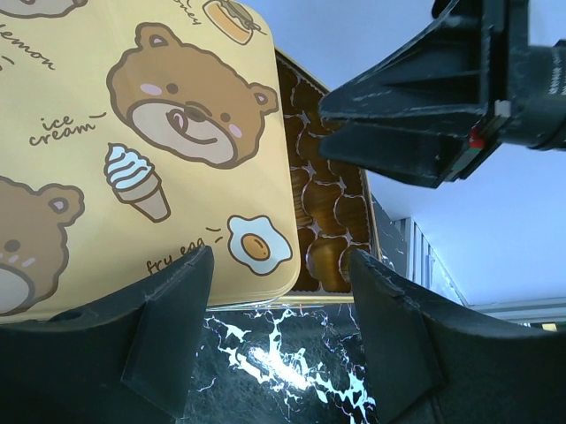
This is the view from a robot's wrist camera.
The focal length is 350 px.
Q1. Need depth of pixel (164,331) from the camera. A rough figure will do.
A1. ~0.09 m

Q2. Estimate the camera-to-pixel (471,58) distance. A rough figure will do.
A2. ~0.18 m

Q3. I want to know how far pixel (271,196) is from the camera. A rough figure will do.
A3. ~0.18 m

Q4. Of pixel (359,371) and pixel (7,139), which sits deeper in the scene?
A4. pixel (359,371)

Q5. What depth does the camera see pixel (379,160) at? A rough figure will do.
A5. ~0.23 m

